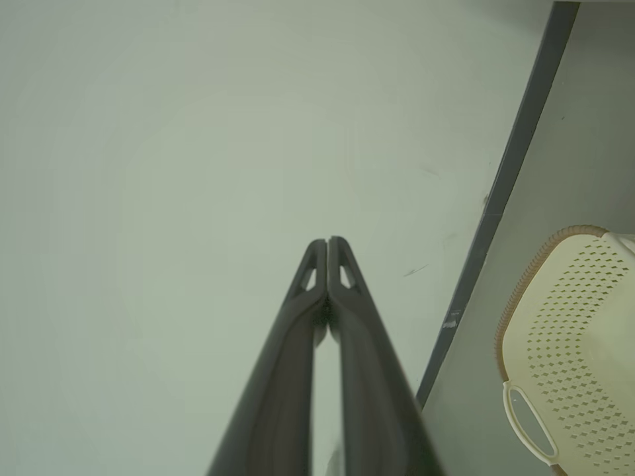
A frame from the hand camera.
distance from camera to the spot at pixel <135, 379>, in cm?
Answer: The z-distance from the camera to the spot at pixel <135, 379> is 79.3 cm.
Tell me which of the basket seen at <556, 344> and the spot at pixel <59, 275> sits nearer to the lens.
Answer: Checking the basket seen at <556, 344> against the spot at pixel <59, 275>, the one with less depth is the basket seen at <556, 344>.
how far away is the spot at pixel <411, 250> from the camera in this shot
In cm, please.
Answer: The spot at pixel <411, 250> has a depth from the camera of 71.2 cm.
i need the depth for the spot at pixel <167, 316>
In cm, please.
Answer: Looking through the camera, the spot at pixel <167, 316> is about 69.8 cm away.
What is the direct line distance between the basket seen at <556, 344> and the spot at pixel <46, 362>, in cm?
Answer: The vector from the basket seen at <556, 344> to the spot at pixel <46, 362> has a length of 96.4 cm.
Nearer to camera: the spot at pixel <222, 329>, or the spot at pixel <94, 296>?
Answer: Of the spot at pixel <94, 296> and the spot at pixel <222, 329>, the one nearer the lens is the spot at pixel <94, 296>.
